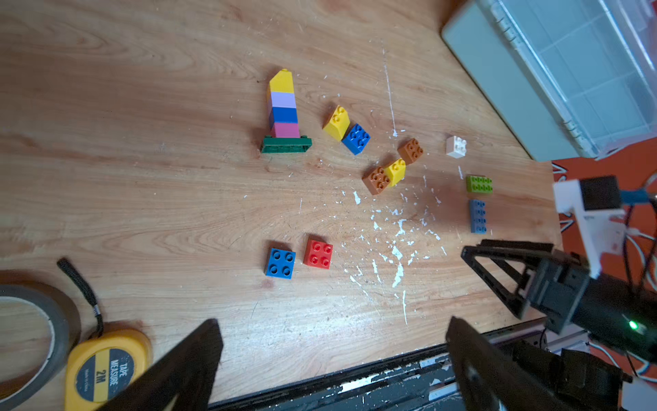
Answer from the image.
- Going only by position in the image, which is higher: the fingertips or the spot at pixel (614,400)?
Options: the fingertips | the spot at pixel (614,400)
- the fingertips
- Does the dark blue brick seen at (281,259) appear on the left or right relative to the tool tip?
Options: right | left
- left
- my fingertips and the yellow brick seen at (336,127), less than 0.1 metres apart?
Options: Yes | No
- No
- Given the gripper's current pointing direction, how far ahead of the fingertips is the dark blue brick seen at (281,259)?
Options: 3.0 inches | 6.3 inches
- 6.3 inches
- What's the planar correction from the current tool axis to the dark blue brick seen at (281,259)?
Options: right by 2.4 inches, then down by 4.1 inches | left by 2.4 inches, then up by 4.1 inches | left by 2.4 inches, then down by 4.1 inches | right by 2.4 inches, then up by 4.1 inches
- left by 2.4 inches, then down by 4.1 inches
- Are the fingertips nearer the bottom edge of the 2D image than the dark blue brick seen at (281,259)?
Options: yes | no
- yes
